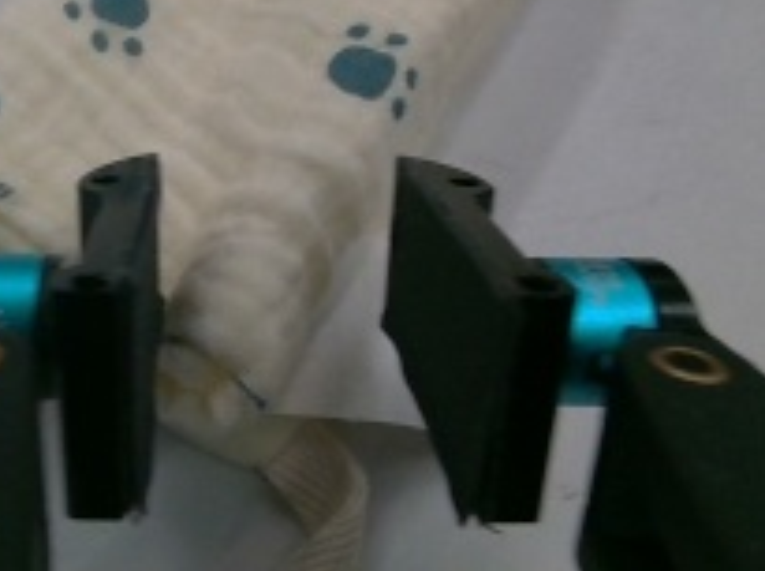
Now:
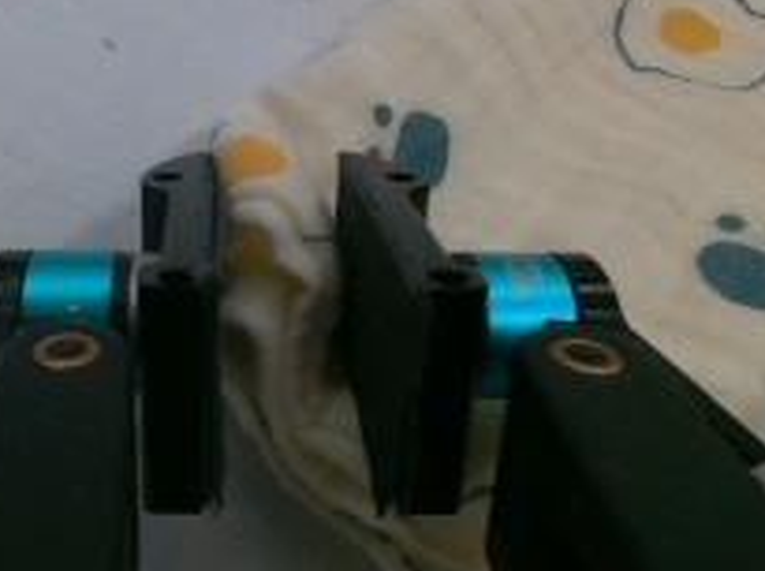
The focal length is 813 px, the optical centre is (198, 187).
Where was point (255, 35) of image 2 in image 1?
out of view
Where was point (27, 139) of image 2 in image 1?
out of view
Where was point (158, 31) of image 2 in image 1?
out of view
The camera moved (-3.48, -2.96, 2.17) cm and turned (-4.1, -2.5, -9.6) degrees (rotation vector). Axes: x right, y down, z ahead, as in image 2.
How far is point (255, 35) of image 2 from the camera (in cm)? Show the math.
In image 1: out of view, so can't triangulate
Depth ≈ 13.7 cm
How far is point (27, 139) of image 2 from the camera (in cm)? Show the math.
In image 1: out of view, so can't triangulate
Depth ≈ 12.1 cm
